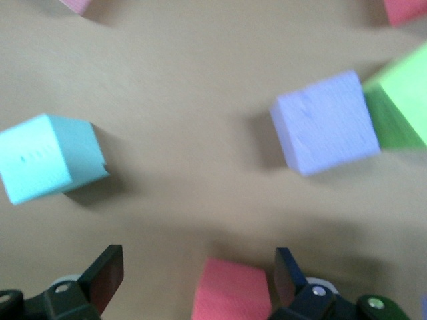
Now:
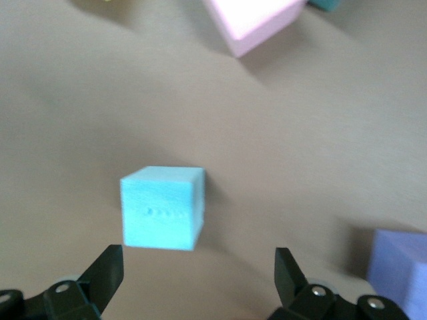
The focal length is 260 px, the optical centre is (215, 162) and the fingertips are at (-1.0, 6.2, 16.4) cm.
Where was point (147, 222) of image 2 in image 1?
[23, 170]
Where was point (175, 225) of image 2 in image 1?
[49, 162]
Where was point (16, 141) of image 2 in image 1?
out of view
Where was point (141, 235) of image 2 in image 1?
[21, 186]
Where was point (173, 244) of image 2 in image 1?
[52, 182]
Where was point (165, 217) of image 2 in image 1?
[37, 158]
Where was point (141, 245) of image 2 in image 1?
[24, 198]
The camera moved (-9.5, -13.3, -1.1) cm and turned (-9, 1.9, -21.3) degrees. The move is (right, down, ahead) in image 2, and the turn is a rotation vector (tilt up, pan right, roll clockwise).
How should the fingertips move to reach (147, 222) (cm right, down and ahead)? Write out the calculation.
Match in image 1: (23, 170)
Lens distortion: small
With the camera's turn undone = (23, 170) rotated by (9, -1.9, 21.3) degrees = (22, 53)
Disparity in y = 53 - 222 = -169 px
Pixels from centre = 53 - 162 = -109 px
Depth = (focal length × move down - pixels from centre × move ahead) / disparity = (260 × (-13.3) - (-109) × (-1.1)) / (-169) = (-3458 - 119.9) / (-169) = -3577.9 / (-169) = 21.2 cm
Right of the camera = (x - centre x) × depth / focal length = (147 - 215) × 21.2 / 260 = -5.5 cm
Down from the camera = (y - centre y) × depth / focal length = (222 - 162) × 21.2 / 260 = 4.9 cm
From the fingertips = (right, down, depth) - fingertips = (-5.5, 4.9, 21.2) - (-1.0, 6.2, 16.4) = (-4.5, -1.3, 4.8) cm
If I closed now, would that point be between the fingertips? no
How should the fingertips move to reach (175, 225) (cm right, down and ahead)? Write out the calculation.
Match in image 1: (49, 162)
Lens distortion: small
With the camera's turn undone = (49, 162) rotated by (9, -1.9, 21.3) degrees = (51, 56)
Disparity in y = 56 - 225 = -169 px
Pixels from centre = 56 - 162 = -106 px
Depth = (focal length × move down - pixels from centre × move ahead) / disparity = (260 × (-13.3) - (-106) × (-1.1)) / (-169) = (-3458 - 116.6) / (-169) = -3574.6 / (-169) = 21.2 cm
Right of the camera = (x - centre x) × depth / focal length = (175 - 215) × 21.2 / 260 = -3.3 cm
Down from the camera = (y - centre y) × depth / focal length = (225 - 162) × 21.2 / 260 = 5.1 cm
From the fingertips = (right, down, depth) - fingertips = (-3.3, 5.1, 21.2) - (-1.0, 6.2, 16.4) = (-2.3, -1.1, 4.8) cm
If I closed now, would that point be between the fingertips? no
